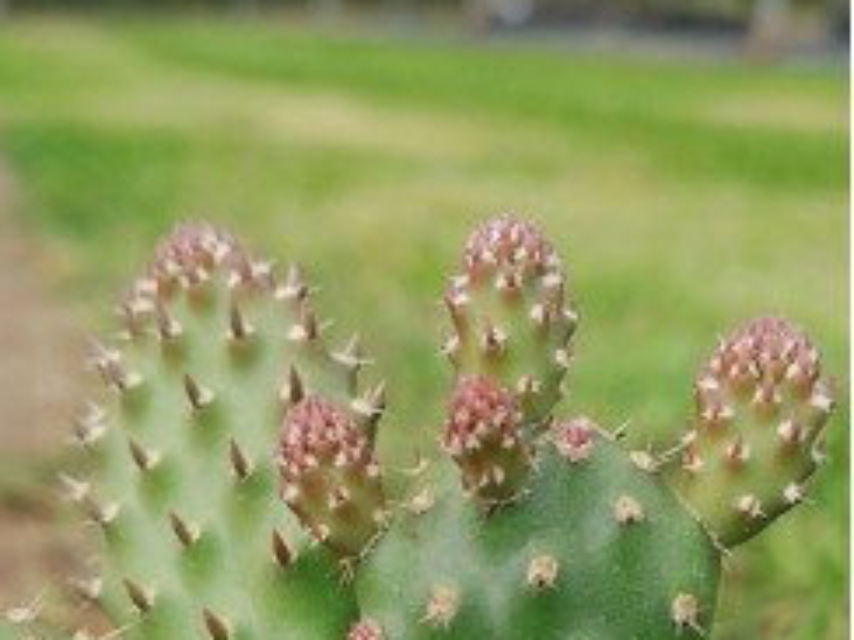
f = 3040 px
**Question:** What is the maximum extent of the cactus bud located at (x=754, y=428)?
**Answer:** 2.0 cm

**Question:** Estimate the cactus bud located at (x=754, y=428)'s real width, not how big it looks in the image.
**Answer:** 1.2 cm

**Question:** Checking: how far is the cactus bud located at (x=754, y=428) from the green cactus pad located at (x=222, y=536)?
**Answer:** 6.0 cm

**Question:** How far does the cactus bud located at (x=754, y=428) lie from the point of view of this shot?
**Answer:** 26.8 cm

